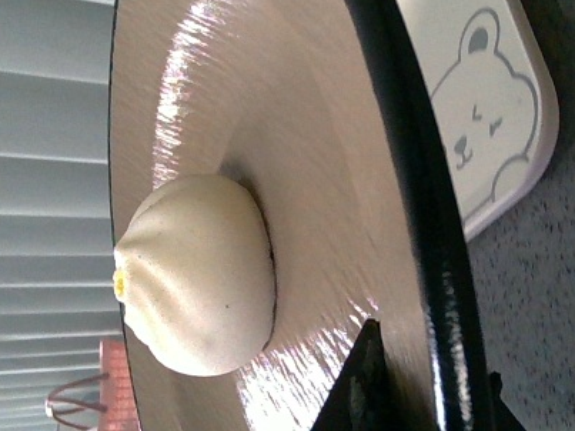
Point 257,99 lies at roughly 158 millimeters from the camera.
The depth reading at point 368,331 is 90 millimeters.
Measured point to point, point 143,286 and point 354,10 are 115 millimeters apart.
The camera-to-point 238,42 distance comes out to 158 millimeters.
